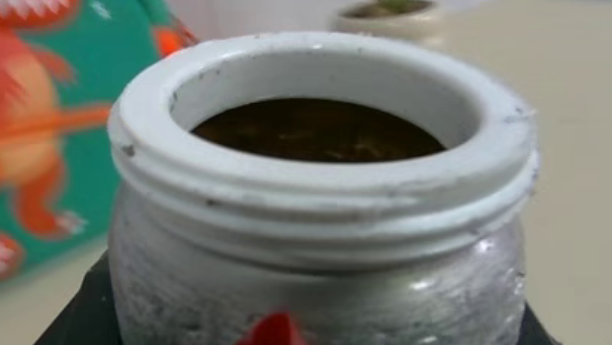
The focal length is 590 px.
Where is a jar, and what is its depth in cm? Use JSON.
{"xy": [392, 260], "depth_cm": 5.2}
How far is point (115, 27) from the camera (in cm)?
37.9
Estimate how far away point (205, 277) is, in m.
0.055
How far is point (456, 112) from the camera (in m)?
0.064
